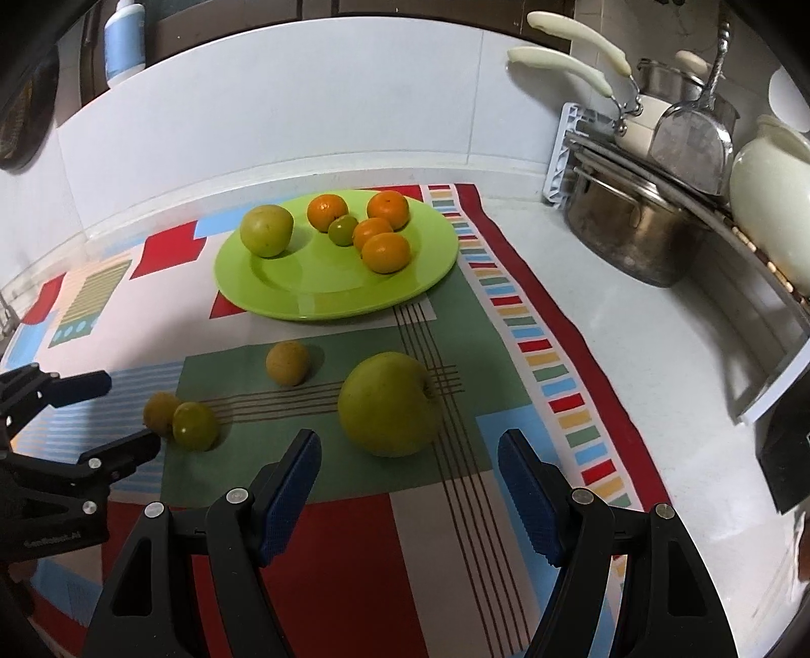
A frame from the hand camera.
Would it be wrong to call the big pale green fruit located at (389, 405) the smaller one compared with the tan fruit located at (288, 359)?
yes
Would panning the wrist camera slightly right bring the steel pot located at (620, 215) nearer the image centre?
yes
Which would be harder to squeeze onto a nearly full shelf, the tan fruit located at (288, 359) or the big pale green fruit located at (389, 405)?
the big pale green fruit
